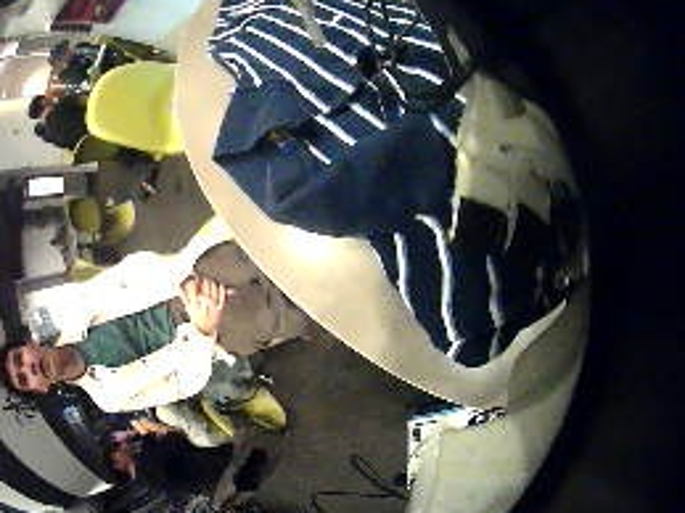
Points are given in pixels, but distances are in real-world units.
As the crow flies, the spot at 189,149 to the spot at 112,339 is 64.1 cm.
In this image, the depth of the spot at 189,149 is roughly 21.3 cm.
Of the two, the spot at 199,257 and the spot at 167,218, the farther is the spot at 167,218.
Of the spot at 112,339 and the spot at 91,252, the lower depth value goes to the spot at 112,339.
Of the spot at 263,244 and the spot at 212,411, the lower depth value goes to the spot at 263,244.
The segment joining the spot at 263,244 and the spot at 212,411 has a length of 121.6 cm.
